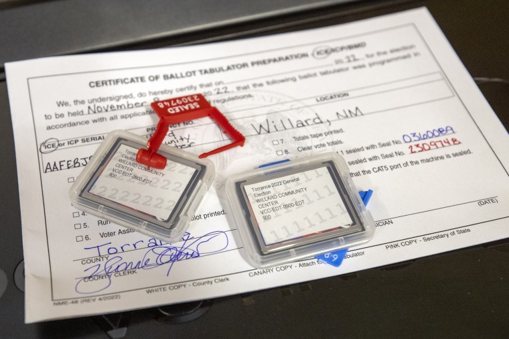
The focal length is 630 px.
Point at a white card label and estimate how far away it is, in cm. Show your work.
Location: (297, 206)
Edges: (251, 208), (343, 203)
Apparent span = sqrt((343 - 251)^2 + (208 - 203)^2) = 92 px
True span: about 3.6 cm
Depth = focal length * true span / apparent span = 630 * 3.6 / 92 = 24.7 cm
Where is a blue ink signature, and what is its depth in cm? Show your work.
Location: (151, 260)
Edges: (76, 284), (226, 236)
Apparent span = sqrt((226 - 76)^2 + (284 - 236)^2) = 157 px
True span: about 6.0 cm
Depth = focal length * true span / apparent span = 630 * 6.0 / 157 = 24.1 cm
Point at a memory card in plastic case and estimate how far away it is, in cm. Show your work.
Location: (299, 210)
Edges: (233, 214), (363, 206)
Apparent span = sqrt((363 - 233)^2 + (214 - 206)^2) = 130 px
True span: about 5.0 cm
Depth = focal length * true span / apparent span = 630 * 5.0 / 130 = 24.2 cm
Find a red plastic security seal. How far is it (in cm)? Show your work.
Location: (181, 115)
Edges: (138, 150), (223, 115)
Apparent span = sqrt((223 - 138)^2 + (150 - 115)^2) = 92 px
True span: about 3.9 cm
Depth = focal length * true span / apparent span = 630 * 3.9 / 92 = 26.7 cm
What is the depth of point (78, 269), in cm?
23.6
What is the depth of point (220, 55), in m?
0.293
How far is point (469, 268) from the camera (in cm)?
24.1
